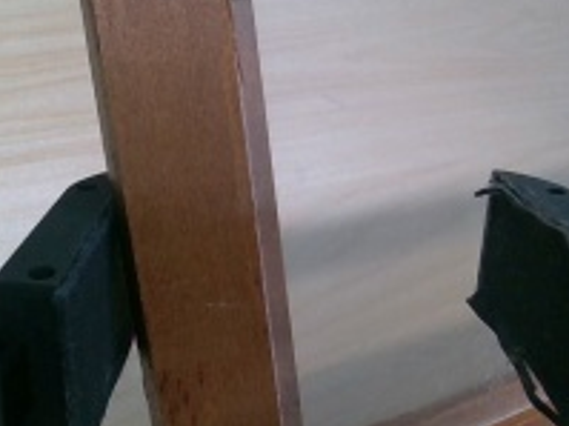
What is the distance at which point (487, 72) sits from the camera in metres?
0.27

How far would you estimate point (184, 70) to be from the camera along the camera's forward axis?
80 mm

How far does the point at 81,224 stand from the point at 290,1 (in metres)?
0.19

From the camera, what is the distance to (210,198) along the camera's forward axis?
0.266ft

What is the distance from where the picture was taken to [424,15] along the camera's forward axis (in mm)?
273

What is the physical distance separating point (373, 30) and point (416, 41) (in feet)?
0.07

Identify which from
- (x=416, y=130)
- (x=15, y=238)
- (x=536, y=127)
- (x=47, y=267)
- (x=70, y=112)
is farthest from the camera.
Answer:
(x=536, y=127)

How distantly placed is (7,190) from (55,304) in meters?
0.12

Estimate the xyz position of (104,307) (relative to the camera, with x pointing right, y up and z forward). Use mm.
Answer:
(-23, -12, 78)

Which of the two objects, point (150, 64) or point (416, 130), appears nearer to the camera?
point (150, 64)

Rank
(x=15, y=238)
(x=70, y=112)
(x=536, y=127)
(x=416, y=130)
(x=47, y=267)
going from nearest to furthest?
(x=47, y=267) < (x=15, y=238) < (x=70, y=112) < (x=416, y=130) < (x=536, y=127)

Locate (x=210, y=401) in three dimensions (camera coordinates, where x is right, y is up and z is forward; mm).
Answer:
(-10, -25, 83)

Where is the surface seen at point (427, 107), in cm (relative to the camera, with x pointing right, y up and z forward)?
(5.5, 4.1, 24.2)

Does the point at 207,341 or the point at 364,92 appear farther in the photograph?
the point at 364,92

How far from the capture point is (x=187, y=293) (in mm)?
81

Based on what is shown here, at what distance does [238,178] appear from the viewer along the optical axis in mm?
83

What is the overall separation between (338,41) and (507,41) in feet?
0.29

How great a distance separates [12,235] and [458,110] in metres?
0.17

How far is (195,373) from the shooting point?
0.271 feet

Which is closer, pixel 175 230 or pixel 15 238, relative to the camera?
pixel 175 230

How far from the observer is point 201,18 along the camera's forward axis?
0.08 metres

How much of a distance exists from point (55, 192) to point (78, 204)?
9.9 centimetres

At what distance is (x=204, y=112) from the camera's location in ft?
0.27
